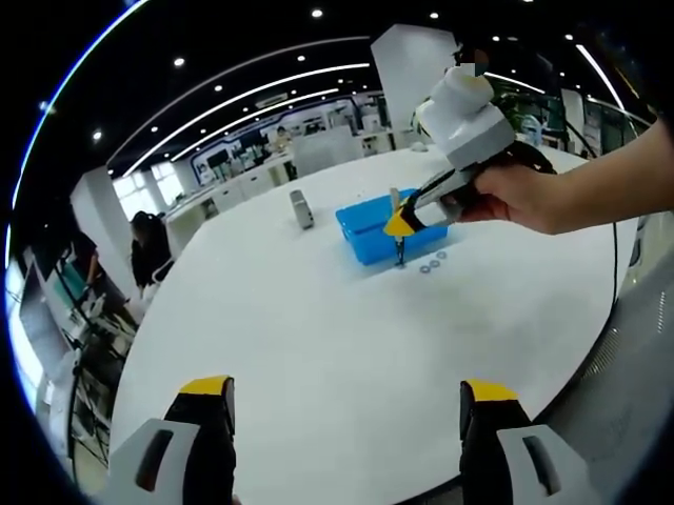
By my estimate, pixel column 507, row 185 is 0.135 metres from the camera.
By my estimate, pixel column 456, row 244 is 0.318 metres from the camera.
By my estimate, pixel column 301, row 234 is 0.485 metres from the camera.
By my estimate, pixel column 380, row 142 is 3.203 metres from the camera.
